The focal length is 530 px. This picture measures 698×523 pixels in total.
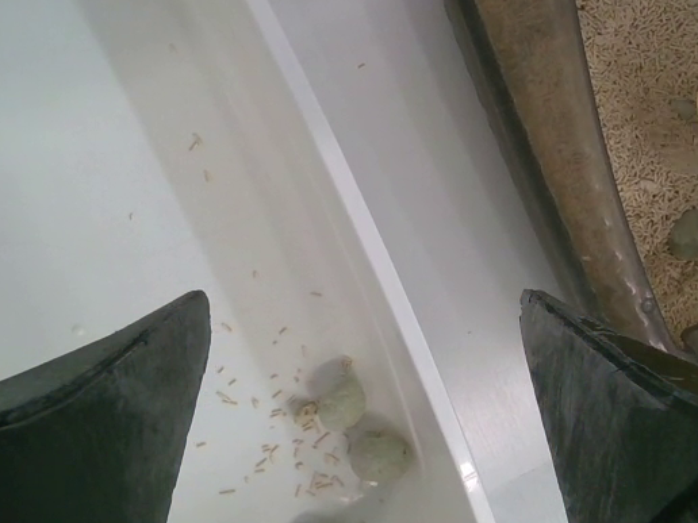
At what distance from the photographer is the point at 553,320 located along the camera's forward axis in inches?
4.81

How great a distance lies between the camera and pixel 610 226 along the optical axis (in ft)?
0.807

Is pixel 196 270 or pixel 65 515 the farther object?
pixel 196 270

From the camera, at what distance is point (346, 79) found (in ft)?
1.007

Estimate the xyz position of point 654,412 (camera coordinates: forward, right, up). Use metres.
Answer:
(0.079, 0.047, -0.023)

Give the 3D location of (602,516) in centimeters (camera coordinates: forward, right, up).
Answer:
(9.9, 4.8, -4.8)

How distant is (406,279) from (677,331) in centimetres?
17.9

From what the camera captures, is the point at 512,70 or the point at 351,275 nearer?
the point at 512,70

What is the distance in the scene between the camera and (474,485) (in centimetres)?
24.7

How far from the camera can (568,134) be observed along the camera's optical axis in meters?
0.238

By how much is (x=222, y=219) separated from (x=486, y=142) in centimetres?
16.7

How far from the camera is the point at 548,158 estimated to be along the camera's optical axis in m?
0.254

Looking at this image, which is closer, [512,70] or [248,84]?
[512,70]

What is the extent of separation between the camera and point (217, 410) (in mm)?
320

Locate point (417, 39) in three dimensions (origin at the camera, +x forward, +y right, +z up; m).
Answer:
(0.309, 0.041, 0.133)

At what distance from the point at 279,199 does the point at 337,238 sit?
41 millimetres

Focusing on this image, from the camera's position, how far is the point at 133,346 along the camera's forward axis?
0.105 metres

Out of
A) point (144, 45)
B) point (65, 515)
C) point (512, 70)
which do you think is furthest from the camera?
point (144, 45)

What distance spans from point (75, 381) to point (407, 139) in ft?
0.848

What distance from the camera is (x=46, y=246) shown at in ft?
0.976

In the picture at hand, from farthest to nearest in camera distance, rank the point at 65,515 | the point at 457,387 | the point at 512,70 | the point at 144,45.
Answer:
1. the point at 457,387
2. the point at 144,45
3. the point at 512,70
4. the point at 65,515

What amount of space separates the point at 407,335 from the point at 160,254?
0.511ft

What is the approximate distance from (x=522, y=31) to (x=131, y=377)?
8.60 inches
